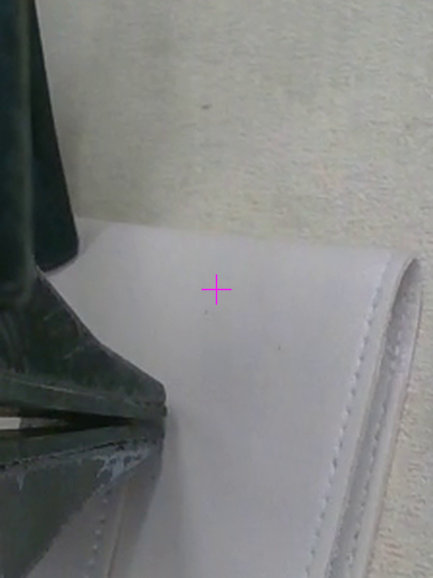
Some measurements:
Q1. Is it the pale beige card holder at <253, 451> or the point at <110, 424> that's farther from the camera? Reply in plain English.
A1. The pale beige card holder at <253, 451> is further.

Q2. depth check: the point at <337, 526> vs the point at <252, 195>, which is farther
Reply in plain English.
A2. Looks like the point at <252, 195>.

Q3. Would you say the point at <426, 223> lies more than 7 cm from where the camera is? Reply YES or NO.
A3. YES.

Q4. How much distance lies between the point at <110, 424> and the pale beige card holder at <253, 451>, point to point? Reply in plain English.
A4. Roughly 3.9 cm.

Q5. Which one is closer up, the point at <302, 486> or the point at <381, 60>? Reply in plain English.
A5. It looks like the point at <302, 486> is nearer.

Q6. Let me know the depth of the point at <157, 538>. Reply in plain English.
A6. Approximately 14.8 cm.

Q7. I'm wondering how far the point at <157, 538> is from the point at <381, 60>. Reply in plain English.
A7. Roughly 10.6 cm.

